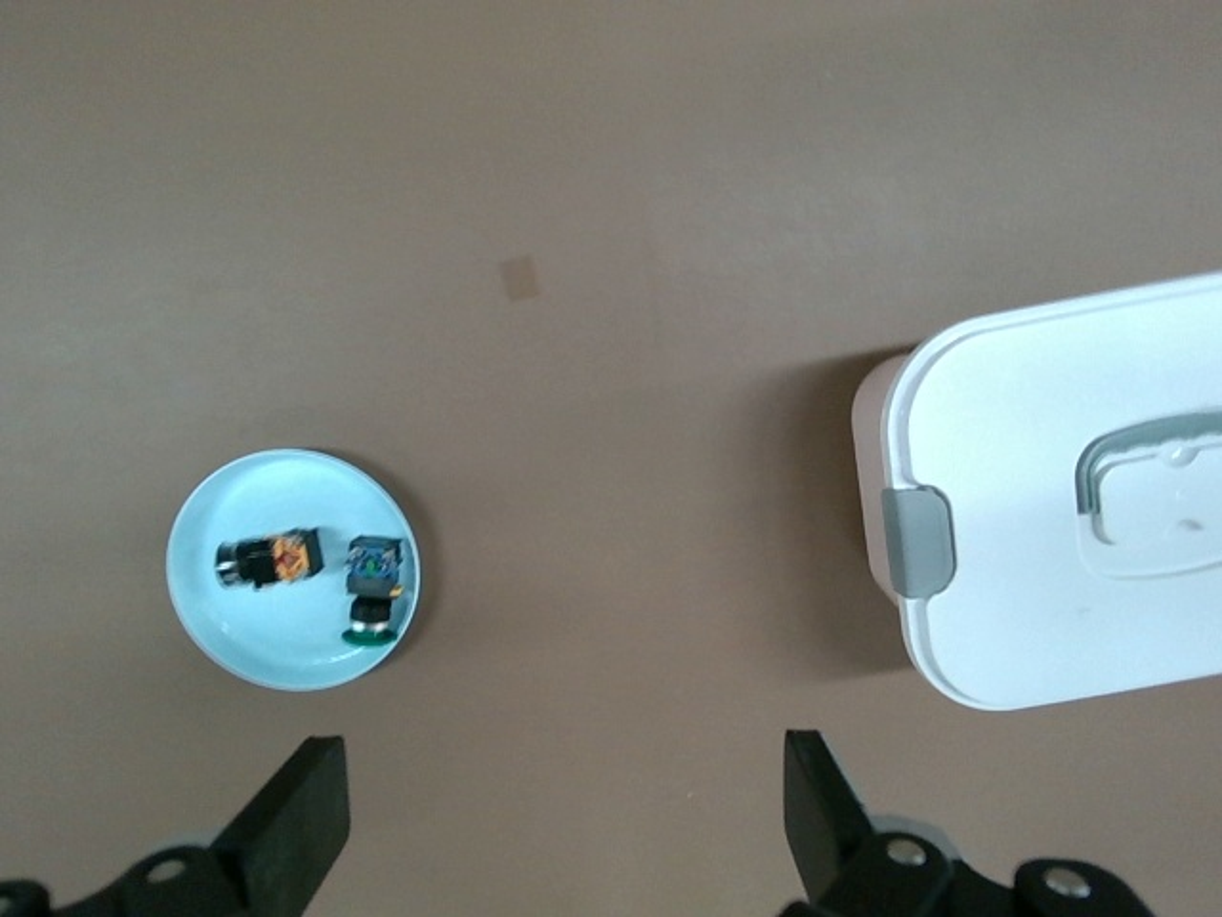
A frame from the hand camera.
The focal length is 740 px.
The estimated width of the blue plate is 0.19 m.
